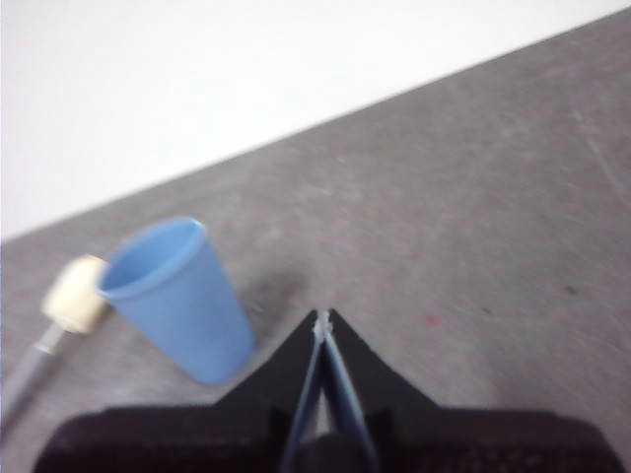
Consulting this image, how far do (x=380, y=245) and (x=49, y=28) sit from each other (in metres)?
0.656

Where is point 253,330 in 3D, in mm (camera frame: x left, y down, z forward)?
(59, 81, 375)

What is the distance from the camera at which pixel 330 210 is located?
1.633 feet

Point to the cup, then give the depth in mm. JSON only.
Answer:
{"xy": [177, 295], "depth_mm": 292}

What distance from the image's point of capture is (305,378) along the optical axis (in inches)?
3.55

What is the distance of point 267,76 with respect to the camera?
0.731 meters

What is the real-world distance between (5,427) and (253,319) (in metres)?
0.247

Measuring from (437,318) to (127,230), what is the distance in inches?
22.17

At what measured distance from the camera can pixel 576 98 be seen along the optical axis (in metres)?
0.485

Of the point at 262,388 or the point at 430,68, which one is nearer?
the point at 262,388

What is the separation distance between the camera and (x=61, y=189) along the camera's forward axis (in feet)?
2.880

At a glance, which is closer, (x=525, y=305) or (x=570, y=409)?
(x=570, y=409)

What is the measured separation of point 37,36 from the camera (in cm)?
70.6

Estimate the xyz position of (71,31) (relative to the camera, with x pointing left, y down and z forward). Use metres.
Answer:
(0.395, -0.321, 0.699)

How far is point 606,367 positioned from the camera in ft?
0.773

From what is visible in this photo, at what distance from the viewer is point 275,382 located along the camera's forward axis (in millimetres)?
87

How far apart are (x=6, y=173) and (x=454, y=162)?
84.2 centimetres
